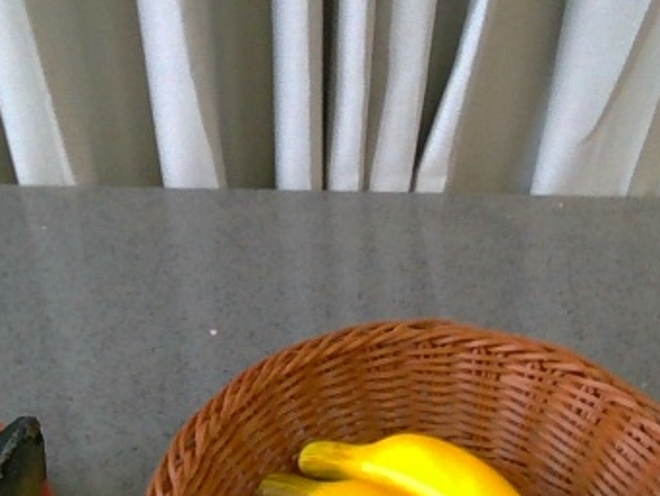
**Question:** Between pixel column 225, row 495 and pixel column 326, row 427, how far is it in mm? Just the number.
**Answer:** 69

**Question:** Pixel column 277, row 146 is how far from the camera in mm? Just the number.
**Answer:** 656

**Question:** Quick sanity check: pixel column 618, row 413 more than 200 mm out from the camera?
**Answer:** yep

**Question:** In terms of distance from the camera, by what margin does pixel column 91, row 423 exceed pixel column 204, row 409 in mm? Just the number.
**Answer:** 83

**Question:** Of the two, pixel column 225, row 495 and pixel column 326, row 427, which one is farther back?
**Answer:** pixel column 326, row 427

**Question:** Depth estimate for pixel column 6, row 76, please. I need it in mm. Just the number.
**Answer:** 612

